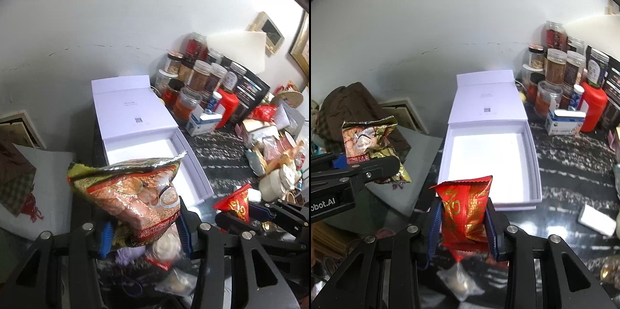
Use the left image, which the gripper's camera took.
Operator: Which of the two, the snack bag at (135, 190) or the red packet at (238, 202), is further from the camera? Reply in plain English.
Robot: Between the snack bag at (135, 190) and the red packet at (238, 202), the more distant from the lens is the red packet.
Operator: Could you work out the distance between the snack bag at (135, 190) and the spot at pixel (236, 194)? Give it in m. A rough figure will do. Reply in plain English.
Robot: The 3D distance between the snack bag at (135, 190) and the spot at pixel (236, 194) comes to 0.12 m.
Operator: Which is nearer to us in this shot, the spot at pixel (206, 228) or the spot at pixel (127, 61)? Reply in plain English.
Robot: Measured from the camera, the closer of the spot at pixel (206, 228) and the spot at pixel (127, 61) is the spot at pixel (206, 228).
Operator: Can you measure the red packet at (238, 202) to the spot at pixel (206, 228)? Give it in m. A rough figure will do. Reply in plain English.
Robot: The distance of the red packet at (238, 202) from the spot at pixel (206, 228) is about 0.08 m.
